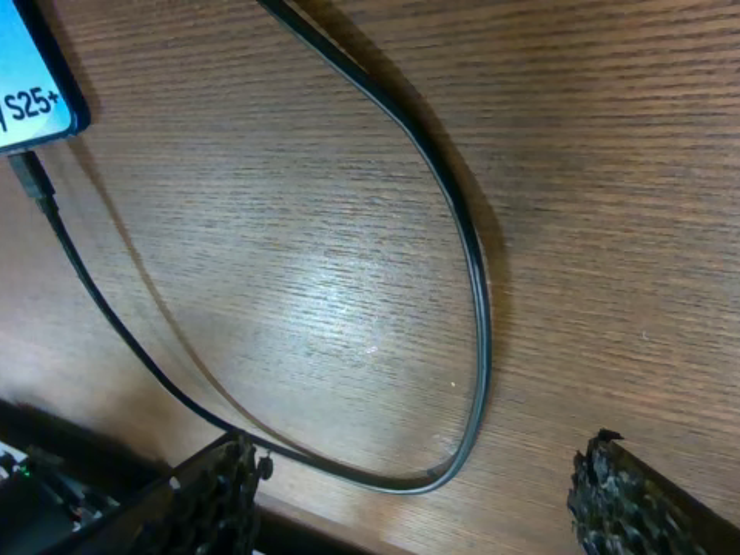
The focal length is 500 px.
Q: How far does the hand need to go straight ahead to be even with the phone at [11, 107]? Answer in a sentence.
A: The approach depth from the fingertips to the phone at [11, 107] is about 128 mm.
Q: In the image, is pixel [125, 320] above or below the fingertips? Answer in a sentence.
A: In the image, pixel [125, 320] is above the fingertips.
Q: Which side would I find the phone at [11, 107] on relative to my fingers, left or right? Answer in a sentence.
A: Relative to the gripper, the phone at [11, 107] is on the left.
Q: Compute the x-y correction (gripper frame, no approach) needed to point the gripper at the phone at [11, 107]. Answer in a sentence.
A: In the gripper frame, pointing the fingers straight at the phone at [11, 107] calls for a shift of 160 mm left and 51 mm up.
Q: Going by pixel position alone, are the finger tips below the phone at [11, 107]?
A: Yes.
